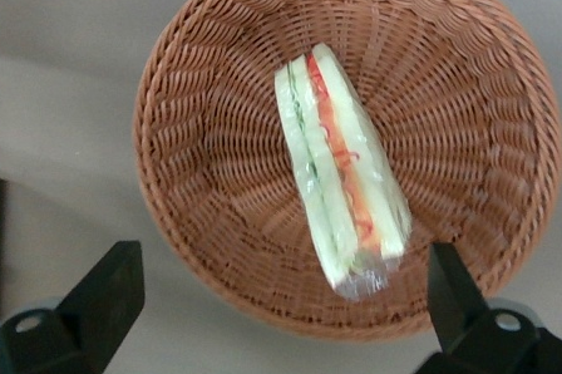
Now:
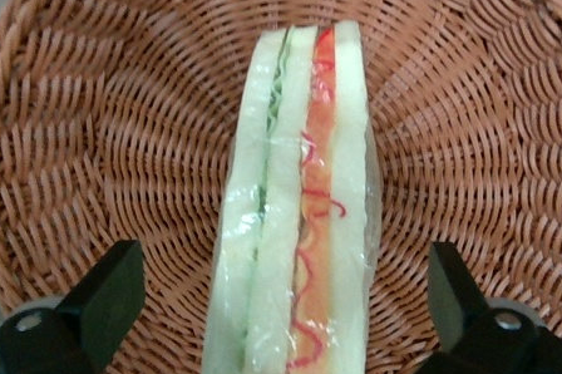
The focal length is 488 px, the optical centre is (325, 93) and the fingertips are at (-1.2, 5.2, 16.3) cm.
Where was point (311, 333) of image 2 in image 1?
[364, 223]
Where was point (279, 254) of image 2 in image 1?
[332, 192]
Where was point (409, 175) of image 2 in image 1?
[414, 130]
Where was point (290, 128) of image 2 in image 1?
[312, 124]
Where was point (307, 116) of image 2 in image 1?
[318, 112]
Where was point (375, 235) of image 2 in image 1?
[381, 161]
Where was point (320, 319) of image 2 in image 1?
[366, 214]
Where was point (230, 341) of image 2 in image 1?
[327, 243]
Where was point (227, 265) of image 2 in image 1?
[310, 209]
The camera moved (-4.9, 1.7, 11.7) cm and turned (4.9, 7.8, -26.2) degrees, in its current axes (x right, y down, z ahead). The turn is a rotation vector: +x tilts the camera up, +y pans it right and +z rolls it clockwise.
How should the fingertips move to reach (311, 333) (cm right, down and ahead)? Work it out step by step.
Match in image 1: (364, 223)
Lens distortion: small
With the camera's turn undone = (364, 223) rotated by (-4.9, -7.8, 26.2) degrees = (227, 257)
Parallax in x = 227 − 311 = -84 px
Pixels from centre = 227 − 325 = -98 px
Depth = (focal length × move right − pixels from centre × move ahead) ÷ parallax = (488 × (-4.9) − (-98) × 11.7) ÷ (-84) = (-2391.2 − (-1146.6)) ÷ (-84) = -1244.6 ÷ (-84) = 14.8 cm
Right of the camera = (x − centre x) × depth ÷ focal length = (311 − 325) × 14.8 ÷ 488 = -0.4 cm
Down from the camera = (y − centre y) × depth ÷ focal length = (333 − 93) × 14.8 ÷ 488 = 7.3 cm
From the fingertips = (right, down, depth) − fingertips = (-0.4, 7.3, 14.8) − (-1.2, 5.2, 16.3) = (0.8, 2.1, -1.5) cm
Between the fingers? no
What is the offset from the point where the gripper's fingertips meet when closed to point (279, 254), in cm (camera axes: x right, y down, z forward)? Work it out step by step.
Match in image 1: (332, 192)
Lens distortion: small
With the camera's turn undone = (332, 192) rotated by (-4.9, -7.8, 26.2) degrees = (211, 214)
Parallax in x = 211 − 279 = -68 px
Pixels from centre = 211 − 325 = -114 px
Depth = (focal length × move right − pixels from centre × move ahead) ÷ parallax = (488 × (-4.9) − (-114) × 11.7) ÷ (-68) = (-2391.2 − (-1333.8)) ÷ (-68) = -1057.4 ÷ (-68) = 15.6 cm
Right of the camera = (x − centre x) × depth ÷ focal length = (279 − 325) × 15.6 ÷ 488 = -1.5 cm
Down from the camera = (y − centre y) × depth ÷ focal length = (254 − 93) × 15.6 ÷ 488 = 5.1 cm
From the fingertips = (right, down, depth) − fingertips = (-1.5, 5.1, 15.6) − (-1.2, 5.2, 16.3) = (-0.3, -0.1, -0.7) cm
Between the fingers? yes
